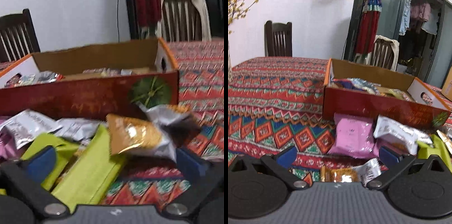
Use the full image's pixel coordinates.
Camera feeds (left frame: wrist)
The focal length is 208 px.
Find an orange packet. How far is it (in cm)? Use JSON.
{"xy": [136, 135], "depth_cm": 19.9}
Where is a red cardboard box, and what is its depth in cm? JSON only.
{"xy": [74, 96], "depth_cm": 28.1}
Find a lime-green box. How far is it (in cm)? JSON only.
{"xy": [88, 171], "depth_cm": 17.3}
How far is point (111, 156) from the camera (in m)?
0.190
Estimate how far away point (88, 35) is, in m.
1.959
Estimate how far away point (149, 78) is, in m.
0.260
